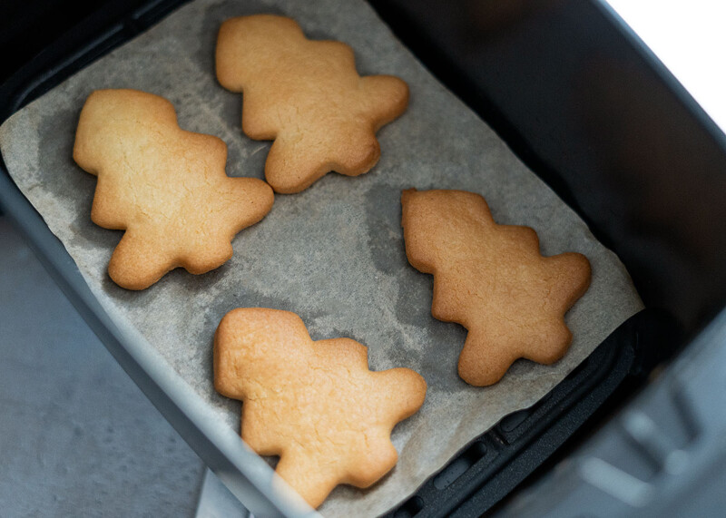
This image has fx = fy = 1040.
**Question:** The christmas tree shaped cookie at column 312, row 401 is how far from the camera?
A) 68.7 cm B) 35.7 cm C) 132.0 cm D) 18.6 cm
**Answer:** B

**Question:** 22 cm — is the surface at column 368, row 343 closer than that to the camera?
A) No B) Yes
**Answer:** A

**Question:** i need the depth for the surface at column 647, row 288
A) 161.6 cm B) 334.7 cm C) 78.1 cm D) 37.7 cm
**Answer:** D

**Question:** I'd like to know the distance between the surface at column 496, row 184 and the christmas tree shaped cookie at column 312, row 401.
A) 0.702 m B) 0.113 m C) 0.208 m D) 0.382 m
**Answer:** B

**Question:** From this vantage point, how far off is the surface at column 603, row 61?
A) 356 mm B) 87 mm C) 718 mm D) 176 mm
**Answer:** A

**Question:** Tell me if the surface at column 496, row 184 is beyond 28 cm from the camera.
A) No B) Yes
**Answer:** B

